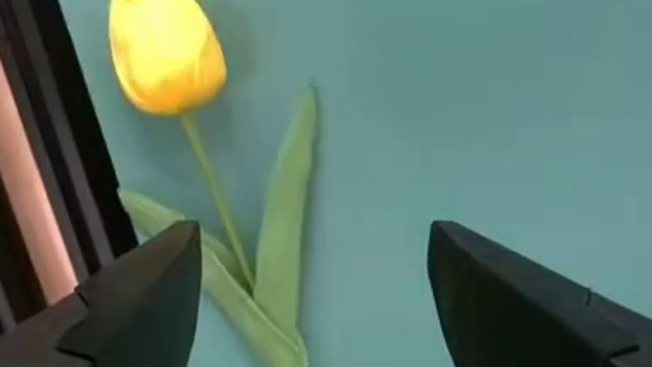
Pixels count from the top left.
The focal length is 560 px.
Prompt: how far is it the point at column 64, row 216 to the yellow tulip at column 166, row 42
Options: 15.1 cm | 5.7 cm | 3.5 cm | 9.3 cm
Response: 9.3 cm

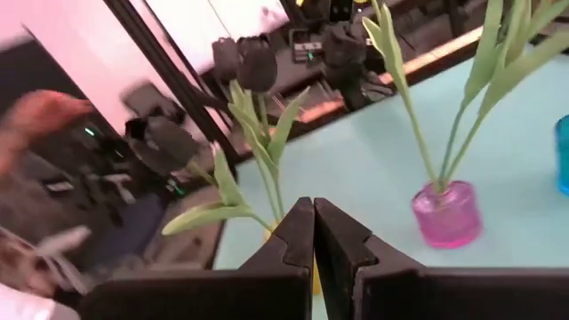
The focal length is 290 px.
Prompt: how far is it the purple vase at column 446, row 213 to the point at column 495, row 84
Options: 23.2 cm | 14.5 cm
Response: 14.5 cm

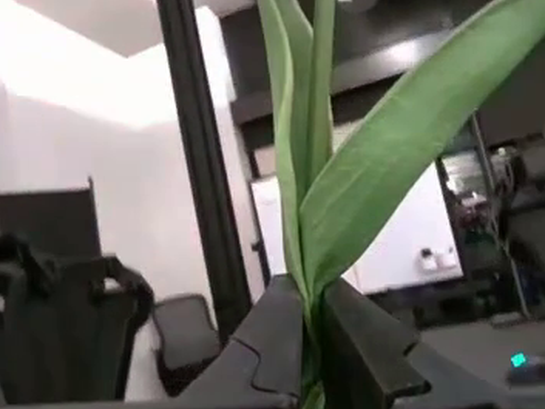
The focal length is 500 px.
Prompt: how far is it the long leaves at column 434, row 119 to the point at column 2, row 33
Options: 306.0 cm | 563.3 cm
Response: 306.0 cm

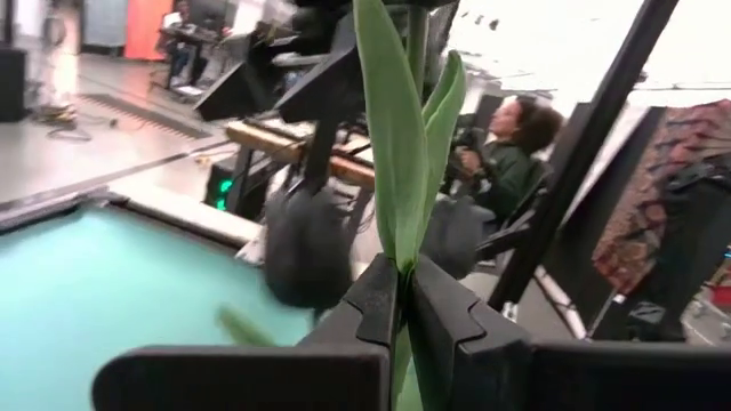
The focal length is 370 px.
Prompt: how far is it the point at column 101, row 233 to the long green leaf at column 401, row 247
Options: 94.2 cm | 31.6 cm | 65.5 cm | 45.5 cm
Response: 65.5 cm

